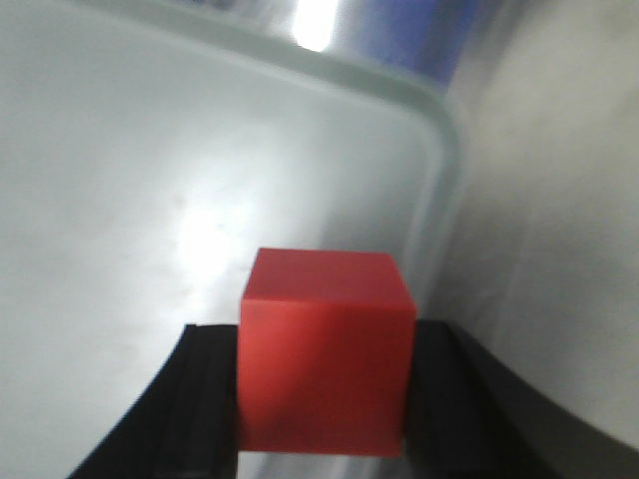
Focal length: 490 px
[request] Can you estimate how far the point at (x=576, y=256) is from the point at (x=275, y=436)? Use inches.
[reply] 7.5 in
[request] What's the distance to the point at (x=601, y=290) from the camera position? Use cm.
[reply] 22.3 cm
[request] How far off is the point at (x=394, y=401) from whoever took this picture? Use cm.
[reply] 9.0 cm
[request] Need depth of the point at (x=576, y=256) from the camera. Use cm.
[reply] 22.3 cm
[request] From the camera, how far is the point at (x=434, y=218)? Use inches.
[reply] 8.6 in
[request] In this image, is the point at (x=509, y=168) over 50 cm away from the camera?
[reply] No
